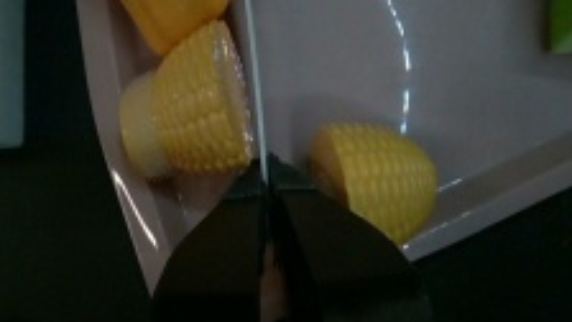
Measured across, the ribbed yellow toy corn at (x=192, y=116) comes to 4.1 cm.
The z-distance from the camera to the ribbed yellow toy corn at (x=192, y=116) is 12.1 cm.
